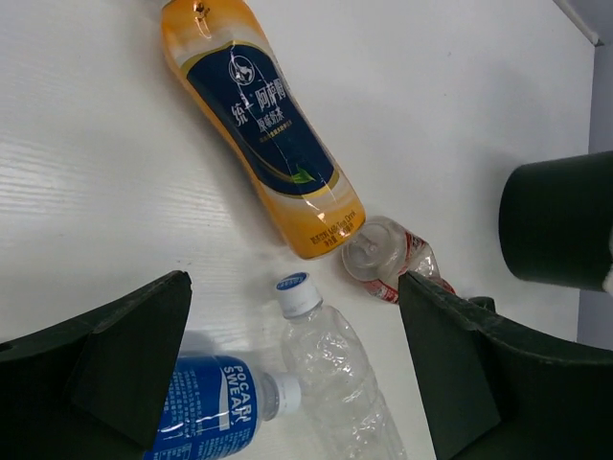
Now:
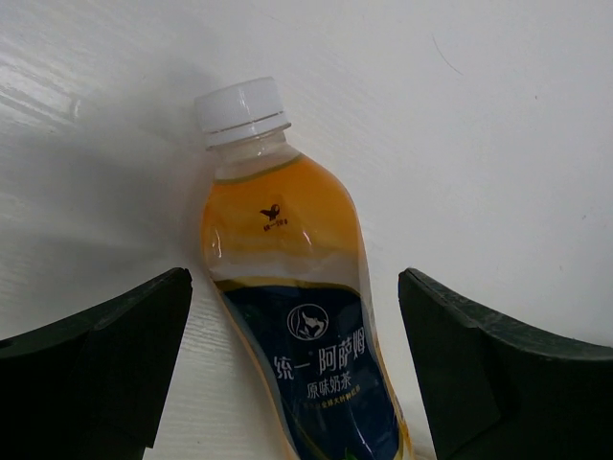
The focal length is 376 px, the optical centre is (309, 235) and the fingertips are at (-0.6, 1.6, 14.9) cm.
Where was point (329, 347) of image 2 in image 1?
[260, 89]
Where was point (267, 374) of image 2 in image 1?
[231, 129]
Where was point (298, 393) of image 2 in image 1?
[254, 132]
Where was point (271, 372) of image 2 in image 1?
[233, 125]
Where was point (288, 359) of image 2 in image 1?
[240, 104]
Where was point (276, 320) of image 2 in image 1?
[223, 75]
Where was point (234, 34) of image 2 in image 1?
out of view
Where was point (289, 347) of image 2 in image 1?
[237, 93]
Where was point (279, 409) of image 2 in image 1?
[249, 157]
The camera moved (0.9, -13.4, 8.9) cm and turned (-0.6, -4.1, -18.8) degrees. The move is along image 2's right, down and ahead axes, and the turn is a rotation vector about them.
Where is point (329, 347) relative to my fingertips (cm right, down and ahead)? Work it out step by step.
Match in image 1: (260, 89)
Lens distortion: small
With the camera's turn undone = (260, 89) rotated by (0.6, 4.1, 18.8) degrees = (337, 81)
Shift in y = 81 - 347 = -266 px
Pixels from centre = 81 - 235 = -154 px
Depth = (focal length * move down - pixels from centre * move ahead) / shift = (376 * (-13.4) - (-154) * 8.9) / (-266) = (-5038.4 - (-1370.6)) / (-266) = -3667.8 / (-266) = 13.8 cm
Right of the camera = (x - centre x) * depth / focal length = (329 - 309) * 13.8 / 376 = 0.7 cm
Down from the camera = (y - centre y) * depth / focal length = (347 - 235) * 13.8 / 376 = 4.1 cm
From the fingertips = (right, down, depth) - fingertips = (0.7, 4.1, 13.8) - (-0.6, 1.6, 14.9) = (1.3, 2.5, -1.1) cm
Between the fingers? maybe
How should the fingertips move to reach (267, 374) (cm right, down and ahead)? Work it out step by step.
Match in image 1: (231, 129)
Lens distortion: small
With the camera's turn undone = (231, 129) rotated by (0.6, 4.1, 18.8) degrees = (297, 111)
Shift in y = 111 - 374 = -263 px
Pixels from centre = 111 - 235 = -124 px
Depth = (focal length * move down - pixels from centre * move ahead) / shift = (376 * (-13.4) - (-124) * 8.9) / (-263) = (-5038.4 - (-1103.6)) / (-263) = -3934.8 / (-263) = 15.0 cm
Right of the camera = (x - centre x) * depth / focal length = (267 - 309) * 15.0 / 376 = -1.7 cm
Down from the camera = (y - centre y) * depth / focal length = (374 - 235) * 15.0 / 376 = 5.5 cm
From the fingertips = (right, down, depth) - fingertips = (-1.7, 5.5, 15.0) - (-0.6, 1.6, 14.9) = (-1.1, 3.9, 0.1) cm
Between the fingers? no
